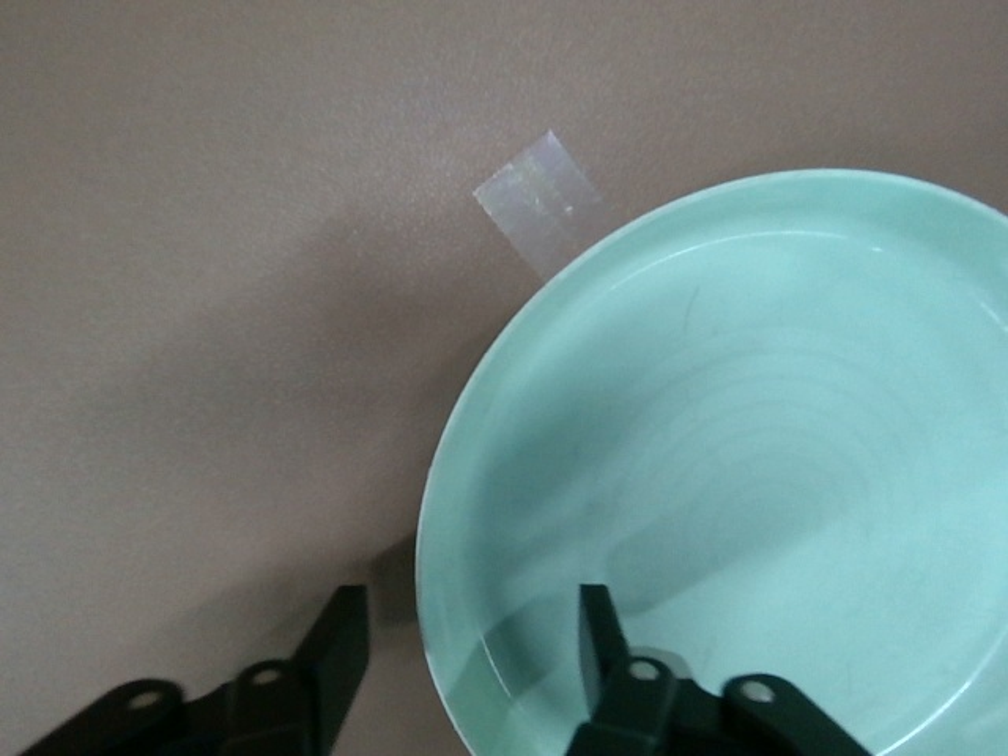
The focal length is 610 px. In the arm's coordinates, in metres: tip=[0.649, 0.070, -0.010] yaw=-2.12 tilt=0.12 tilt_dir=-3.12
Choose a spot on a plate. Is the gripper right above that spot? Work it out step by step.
Plate: at (736, 424)
Going straight down, the gripper lands at: (470, 615)
Offset right in the picture: about 0.070 m
Offset up in the picture: about 0.051 m
Picture right, in the arm's axes = (cos(yaw), sin(yaw)) = (cos(-2.12), sin(-2.12)) = (-0.522, -0.853)
Picture up, in the arm's axes = (-sin(yaw), cos(yaw)) = (0.853, -0.522)
Move = offset right * picture right + offset up * picture up = 0.070 * (-0.522, -0.853) + 0.051 * (0.853, -0.522) = (0.007, -0.086) m
New position = tip + move = (0.649, 0.070) + (0.007, -0.086) = (0.656, -0.016) m
Distance to move = sqrt(0.007^2 + (-0.086)^2) = 0.086 m
Lined up (within 0.02 m)? 0.086 >= 0.02, so no
